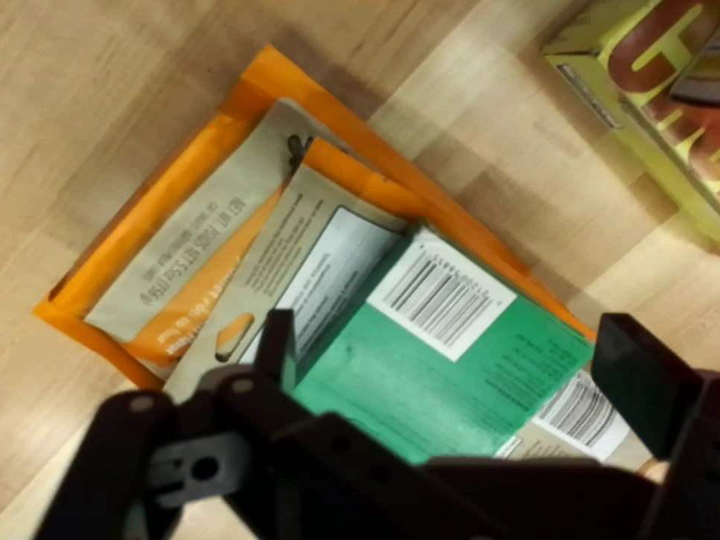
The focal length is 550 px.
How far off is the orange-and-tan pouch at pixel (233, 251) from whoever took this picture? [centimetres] ~20.8 cm.
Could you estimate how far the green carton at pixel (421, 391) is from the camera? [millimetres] ~221 mm.
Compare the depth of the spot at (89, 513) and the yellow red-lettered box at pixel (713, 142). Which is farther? The yellow red-lettered box at pixel (713, 142).
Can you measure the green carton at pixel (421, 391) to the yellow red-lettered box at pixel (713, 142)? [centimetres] ~13.7 cm.
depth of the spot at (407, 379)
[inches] ~8.6 in.
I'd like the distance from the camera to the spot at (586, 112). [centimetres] ~24.6 cm.
